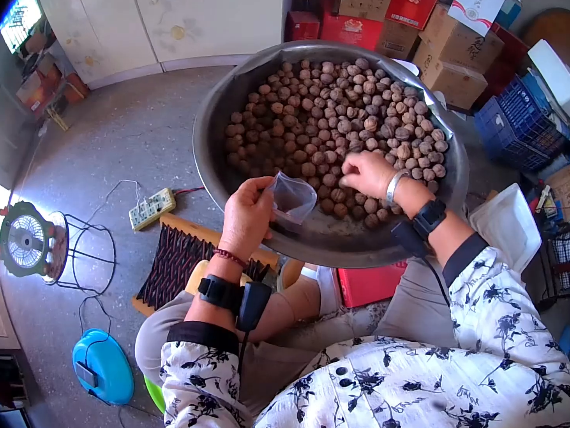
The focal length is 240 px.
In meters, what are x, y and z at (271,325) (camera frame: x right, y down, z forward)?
(-0.034, 0.242, 0.485)

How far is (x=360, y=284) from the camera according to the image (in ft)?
1.67

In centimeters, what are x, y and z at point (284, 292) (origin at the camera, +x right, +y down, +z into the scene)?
(-0.2, 17.6, 52.0)

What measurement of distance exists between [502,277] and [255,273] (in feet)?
1.65

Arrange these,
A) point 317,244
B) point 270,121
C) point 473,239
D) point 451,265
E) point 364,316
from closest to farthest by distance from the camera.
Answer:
point 473,239 → point 451,265 → point 364,316 → point 317,244 → point 270,121

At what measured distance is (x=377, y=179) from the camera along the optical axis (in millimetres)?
361

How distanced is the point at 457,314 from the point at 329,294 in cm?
30.2

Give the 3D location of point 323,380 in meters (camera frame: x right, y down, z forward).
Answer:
(0.042, 0.203, 0.241)

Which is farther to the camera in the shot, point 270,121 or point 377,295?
point 270,121

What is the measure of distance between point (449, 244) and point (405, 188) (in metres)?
0.11

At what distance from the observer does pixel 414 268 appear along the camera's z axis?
46.9cm

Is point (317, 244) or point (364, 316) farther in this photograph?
point (317, 244)

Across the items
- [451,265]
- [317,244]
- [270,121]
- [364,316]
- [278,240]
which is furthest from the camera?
[270,121]

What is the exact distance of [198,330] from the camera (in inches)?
10.55

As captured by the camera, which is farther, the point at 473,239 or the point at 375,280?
the point at 375,280

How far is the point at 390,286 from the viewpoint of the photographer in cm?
51.2

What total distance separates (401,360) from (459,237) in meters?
0.20

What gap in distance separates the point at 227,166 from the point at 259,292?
33.6 centimetres

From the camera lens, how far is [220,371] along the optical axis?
25.3 centimetres

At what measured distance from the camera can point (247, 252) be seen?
323mm

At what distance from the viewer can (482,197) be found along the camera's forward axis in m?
0.92

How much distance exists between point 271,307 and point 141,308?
350 millimetres

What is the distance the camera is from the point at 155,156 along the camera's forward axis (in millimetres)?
1020
